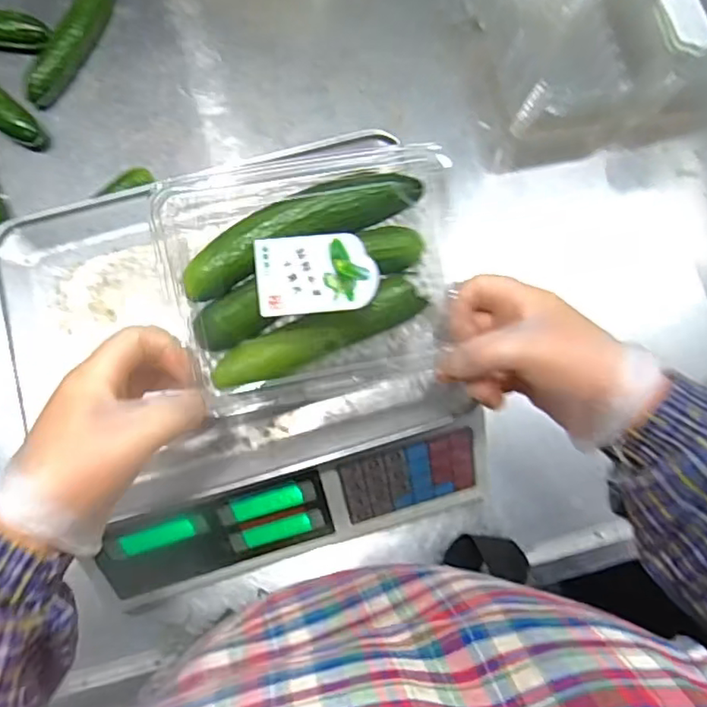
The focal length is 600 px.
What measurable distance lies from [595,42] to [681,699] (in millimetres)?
610

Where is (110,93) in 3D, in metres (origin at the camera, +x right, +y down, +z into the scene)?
(-0.252, -0.270, 0.621)

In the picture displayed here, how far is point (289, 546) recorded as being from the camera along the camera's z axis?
0.50 metres

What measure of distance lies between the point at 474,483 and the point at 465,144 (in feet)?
1.15

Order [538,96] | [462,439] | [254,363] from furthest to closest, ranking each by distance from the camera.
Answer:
[538,96] > [462,439] > [254,363]

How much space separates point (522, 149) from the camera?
0.61m

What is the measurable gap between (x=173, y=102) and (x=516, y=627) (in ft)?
1.93

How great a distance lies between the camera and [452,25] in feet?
2.13

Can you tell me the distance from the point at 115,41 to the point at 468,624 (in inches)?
26.18

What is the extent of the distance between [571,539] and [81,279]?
1.544 feet

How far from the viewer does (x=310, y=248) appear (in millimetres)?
327

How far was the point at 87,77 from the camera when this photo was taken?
62.4cm

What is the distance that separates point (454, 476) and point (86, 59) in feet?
1.85

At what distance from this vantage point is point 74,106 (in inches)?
24.25

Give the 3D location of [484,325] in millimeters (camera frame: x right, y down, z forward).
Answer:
(81, -17, 369)

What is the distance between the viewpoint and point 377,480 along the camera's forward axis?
475 mm

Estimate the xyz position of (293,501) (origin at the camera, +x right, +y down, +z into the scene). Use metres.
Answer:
(-0.047, 0.116, 0.462)

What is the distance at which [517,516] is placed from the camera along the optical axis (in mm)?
540

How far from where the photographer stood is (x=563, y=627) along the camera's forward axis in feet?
0.78

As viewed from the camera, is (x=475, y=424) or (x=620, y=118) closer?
(x=475, y=424)

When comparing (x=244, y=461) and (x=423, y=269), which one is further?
(x=244, y=461)

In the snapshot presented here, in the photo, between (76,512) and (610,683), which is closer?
(610,683)

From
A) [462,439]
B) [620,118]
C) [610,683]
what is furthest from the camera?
[620,118]
